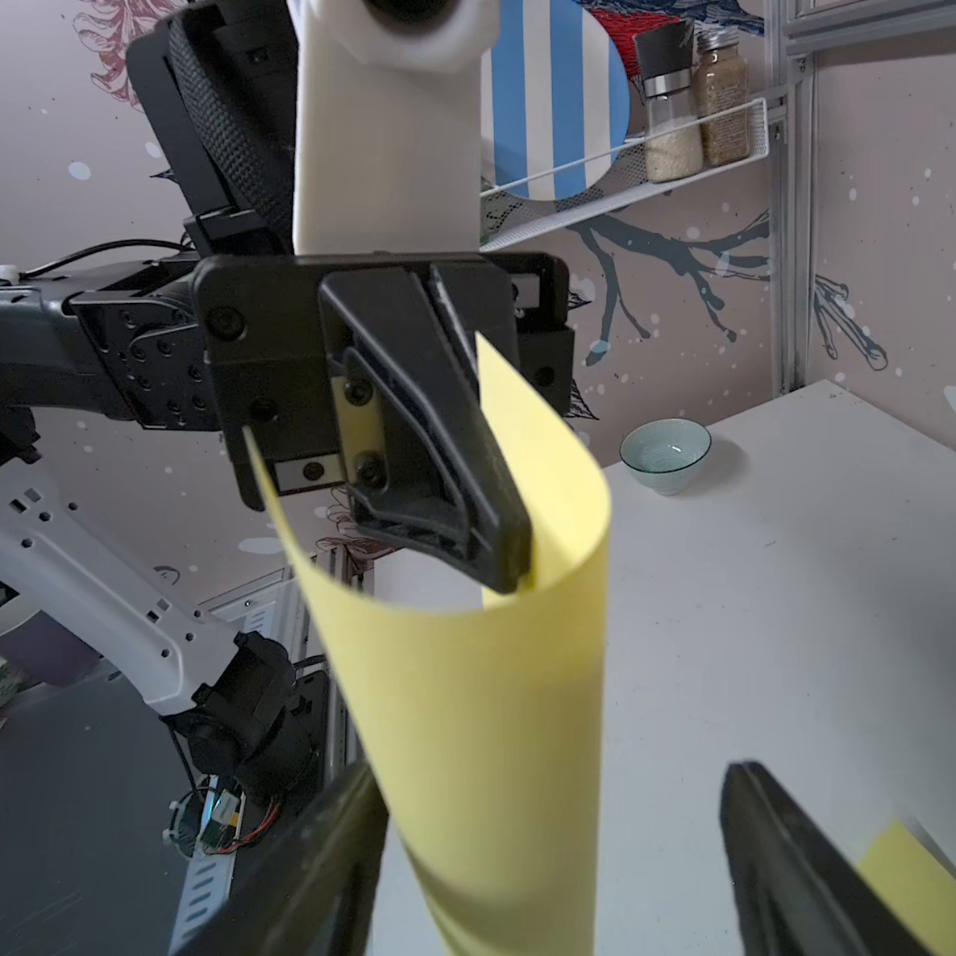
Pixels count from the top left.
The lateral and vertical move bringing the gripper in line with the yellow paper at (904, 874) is 21.7 centimetres right and 26.7 centimetres down.
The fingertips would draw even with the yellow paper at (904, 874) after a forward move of 13.7 centimetres.
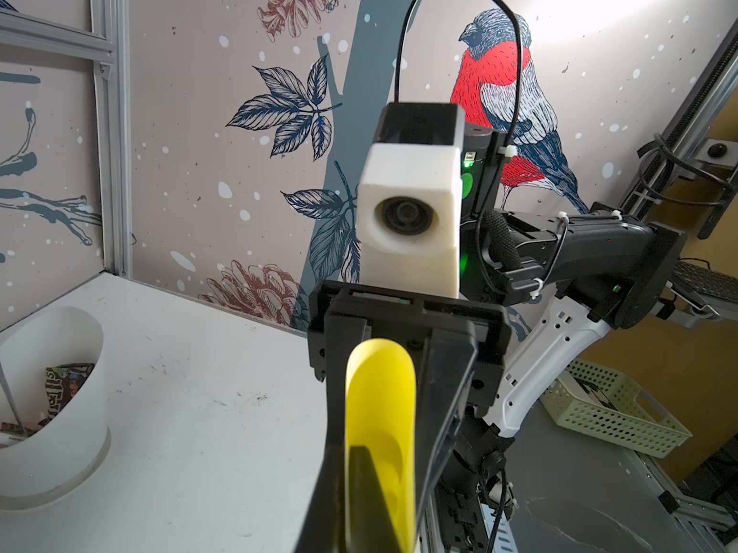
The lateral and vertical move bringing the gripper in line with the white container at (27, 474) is 32.7 centimetres left and 22.2 centimetres down.
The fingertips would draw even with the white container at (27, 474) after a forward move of 14.1 centimetres.
